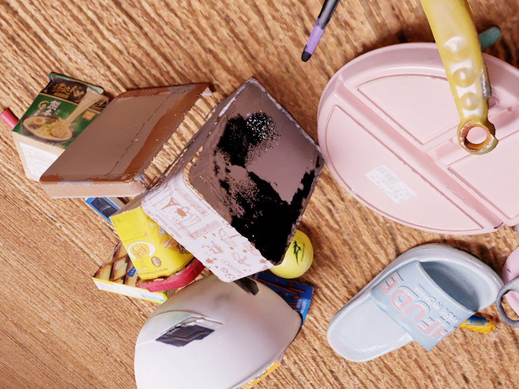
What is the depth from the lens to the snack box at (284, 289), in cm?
75.5
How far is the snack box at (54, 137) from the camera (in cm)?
63.6
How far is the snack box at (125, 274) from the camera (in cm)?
80.7
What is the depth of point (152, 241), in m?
0.64
